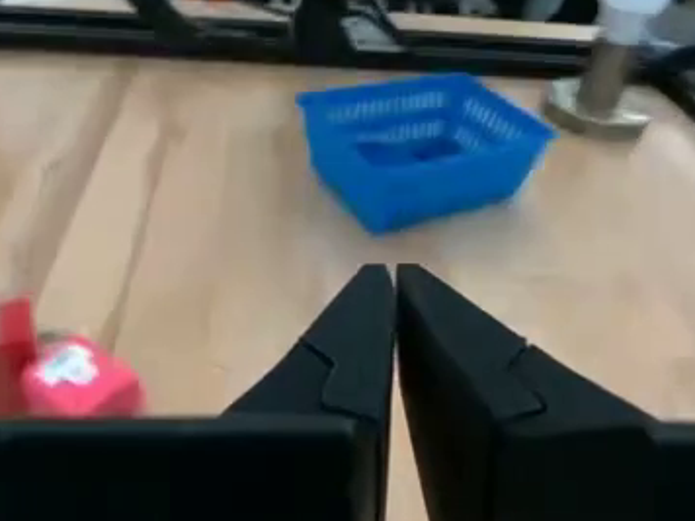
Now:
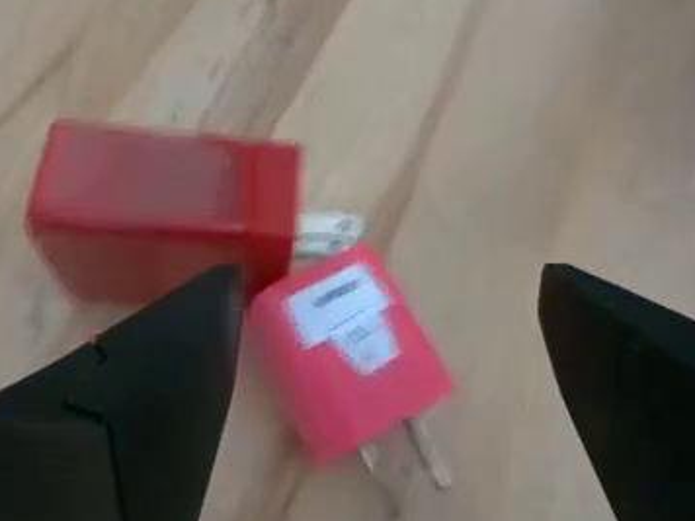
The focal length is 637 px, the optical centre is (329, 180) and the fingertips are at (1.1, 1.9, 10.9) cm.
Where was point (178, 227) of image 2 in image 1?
out of view
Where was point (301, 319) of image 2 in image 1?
[47, 374]
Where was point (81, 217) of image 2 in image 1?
out of view
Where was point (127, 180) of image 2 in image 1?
out of view
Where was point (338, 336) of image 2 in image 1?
[68, 375]
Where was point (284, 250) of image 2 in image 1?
[27, 347]
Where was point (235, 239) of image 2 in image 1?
out of view
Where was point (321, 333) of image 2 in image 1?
[58, 377]
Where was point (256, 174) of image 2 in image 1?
[3, 318]
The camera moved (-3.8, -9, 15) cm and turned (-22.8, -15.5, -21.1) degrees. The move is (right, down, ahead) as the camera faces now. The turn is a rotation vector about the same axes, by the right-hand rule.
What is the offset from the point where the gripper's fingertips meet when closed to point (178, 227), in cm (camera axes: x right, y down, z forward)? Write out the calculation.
Match in image 1: out of view, so can't triangulate
Depth by eye ~ 12.7 cm
Right of the camera = (x - centre x) * depth / focal length = (178 - 329) * 12.7 / 637 = -3.0 cm
Down from the camera = (y - centre y) * depth / focal length = (227 - 180) * 12.7 / 637 = 0.9 cm
Offset = (right, down, depth) - fingertips = (-3.0, 0.9, 12.7) - (1.1, 1.9, 10.9) = (-4.1, -1.0, 1.8) cm
Is that point where the fingertips would close? no
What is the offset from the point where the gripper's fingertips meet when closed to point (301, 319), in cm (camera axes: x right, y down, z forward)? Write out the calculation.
Match in image 1: (47, 374)
Lens distortion: small
With the camera's turn undone = (47, 374) rotated by (22.8, 15.5, 21.1) degrees = (235, 40)
Parallax in y = 40 - 319 = -279 px
Pixels from centre = 40 - 180 = -140 px
Depth = (focal length * move down - pixels from centre * move ahead) / parallax = (637 * (-9) - (-140) * 15) / (-279) = (-5733 - (-2100)) / (-279) = -3633 / (-279) = 13.0 cm
Right of the camera = (x - centre x) * depth / focal length = (301 - 329) * 13.0 / 637 = -0.6 cm
Down from the camera = (y - centre y) * depth / focal length = (319 - 180) * 13.0 / 637 = 2.8 cm
Offset = (right, down, depth) - fingertips = (-0.6, 2.8, 13.0) - (1.1, 1.9, 10.9) = (-1.7, 0.9, 2.1) cm
Is that point where the fingertips would close? no
